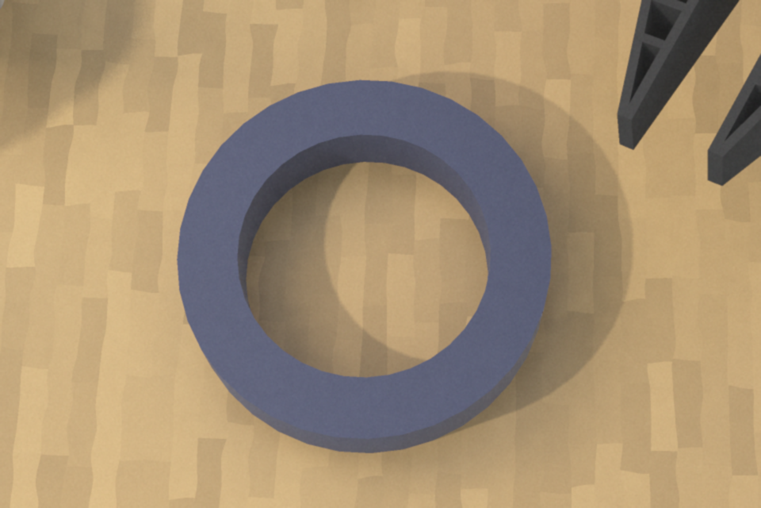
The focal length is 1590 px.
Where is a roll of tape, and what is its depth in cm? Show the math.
Pixel: (312, 148)
Endpoints: (180, 225), (543, 306)
Apparent span = sqrt((543 - 180)**2 + (306 - 225)**2) = 372 px
True span ~ 11.2 cm
Distance = focal length * true span / apparent span = 1590 * 11.2 / 372 = 47.9 cm
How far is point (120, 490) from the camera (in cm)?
48.1
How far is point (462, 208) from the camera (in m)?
0.504
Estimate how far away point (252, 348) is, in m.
0.468
